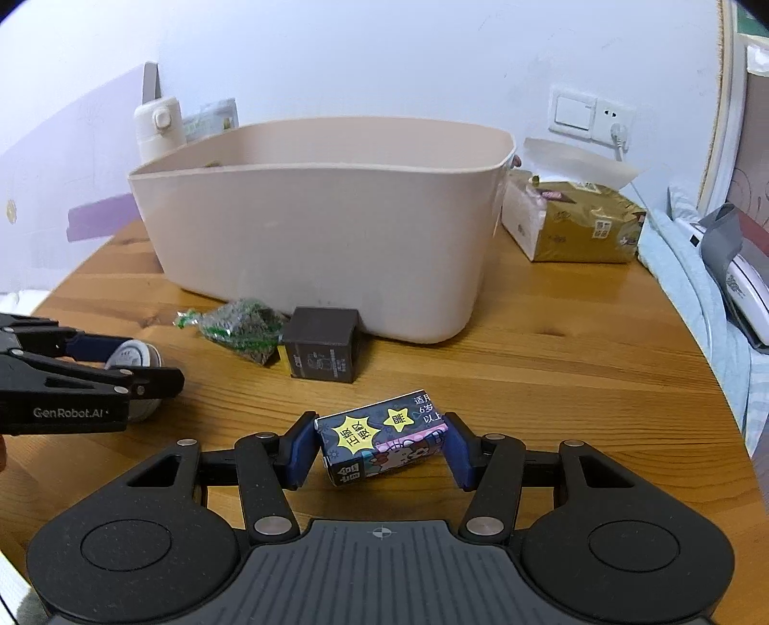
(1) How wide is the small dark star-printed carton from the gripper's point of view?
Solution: 2.6 cm
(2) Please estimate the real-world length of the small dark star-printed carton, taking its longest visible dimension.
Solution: 4.6 cm
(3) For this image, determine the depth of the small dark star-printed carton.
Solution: 12.3 cm
